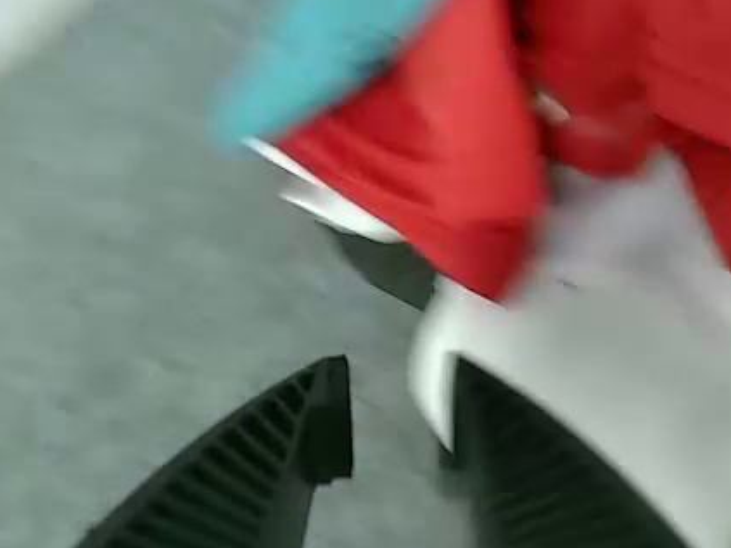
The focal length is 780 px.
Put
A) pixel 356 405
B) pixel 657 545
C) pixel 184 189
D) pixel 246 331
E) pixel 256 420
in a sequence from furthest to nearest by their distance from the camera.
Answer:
pixel 184 189 > pixel 246 331 > pixel 356 405 > pixel 256 420 > pixel 657 545

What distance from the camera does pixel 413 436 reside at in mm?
270

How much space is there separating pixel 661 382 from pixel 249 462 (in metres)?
0.15

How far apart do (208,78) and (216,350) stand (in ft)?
0.45

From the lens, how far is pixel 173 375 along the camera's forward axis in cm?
32.1

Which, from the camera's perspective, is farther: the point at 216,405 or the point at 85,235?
the point at 85,235

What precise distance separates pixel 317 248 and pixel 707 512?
0.17 m

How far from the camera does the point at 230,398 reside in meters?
0.31

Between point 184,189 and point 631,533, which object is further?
point 184,189

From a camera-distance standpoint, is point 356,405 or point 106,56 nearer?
point 356,405

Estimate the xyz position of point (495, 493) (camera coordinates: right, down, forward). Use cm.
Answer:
(1.6, 2.7, 9.7)

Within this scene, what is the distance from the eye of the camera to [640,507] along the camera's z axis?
9.3 centimetres

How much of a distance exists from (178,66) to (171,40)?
18 mm

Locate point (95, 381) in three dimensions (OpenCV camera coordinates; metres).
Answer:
(-0.114, 0.045, 0.337)

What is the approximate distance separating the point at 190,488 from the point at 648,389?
0.512 ft

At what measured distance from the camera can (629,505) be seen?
0.307 ft

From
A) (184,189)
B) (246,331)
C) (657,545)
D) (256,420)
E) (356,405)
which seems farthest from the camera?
(184,189)

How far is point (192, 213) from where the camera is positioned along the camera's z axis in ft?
1.13

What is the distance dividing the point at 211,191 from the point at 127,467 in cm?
12.0

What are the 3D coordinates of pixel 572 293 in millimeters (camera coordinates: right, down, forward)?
(59, 5, 221)

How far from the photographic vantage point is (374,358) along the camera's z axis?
0.937 feet

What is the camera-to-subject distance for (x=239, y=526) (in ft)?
0.31

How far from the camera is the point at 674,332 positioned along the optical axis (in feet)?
0.72
